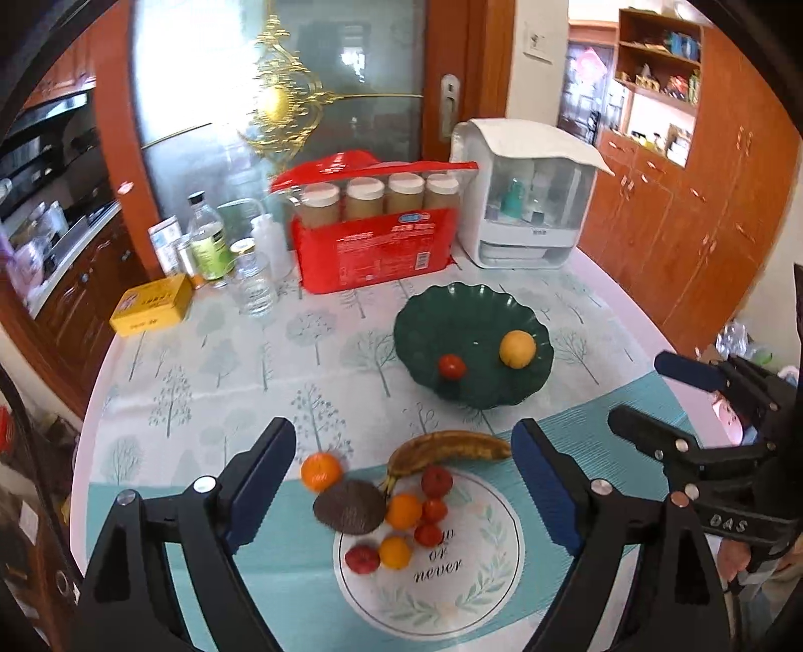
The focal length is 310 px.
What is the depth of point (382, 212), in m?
0.453
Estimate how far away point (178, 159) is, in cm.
43.3
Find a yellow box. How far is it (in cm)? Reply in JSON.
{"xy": [151, 304], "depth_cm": 45.0}
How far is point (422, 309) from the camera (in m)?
0.489
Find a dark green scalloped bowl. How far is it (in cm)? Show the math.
Location: (427, 321)
Opposite edges: (395, 319), (550, 371)
Apparent size = sqrt((550 - 395)**2 + (371 - 319)**2) = 163 px
Physical size ~ 24.2 cm
Distance = focal length * physical size / apparent size = 310 * 24.2 / 163 = 46.0 cm
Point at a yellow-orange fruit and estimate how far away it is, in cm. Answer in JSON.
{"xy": [517, 349], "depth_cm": 40.4}
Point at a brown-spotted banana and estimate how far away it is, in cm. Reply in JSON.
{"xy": [447, 449], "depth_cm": 32.0}
